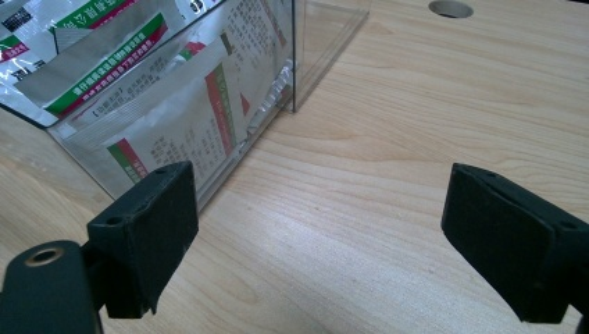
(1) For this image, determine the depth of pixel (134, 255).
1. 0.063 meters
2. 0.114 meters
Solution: 1
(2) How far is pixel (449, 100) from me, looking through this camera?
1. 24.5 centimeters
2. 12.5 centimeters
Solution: 1
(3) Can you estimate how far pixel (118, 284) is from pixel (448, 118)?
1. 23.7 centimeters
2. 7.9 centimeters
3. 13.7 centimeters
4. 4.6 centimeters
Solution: 1
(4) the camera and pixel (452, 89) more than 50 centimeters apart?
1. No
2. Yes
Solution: 1
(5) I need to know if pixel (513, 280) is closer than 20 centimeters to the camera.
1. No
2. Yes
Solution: 2
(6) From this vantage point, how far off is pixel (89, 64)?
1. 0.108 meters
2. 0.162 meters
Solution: 1
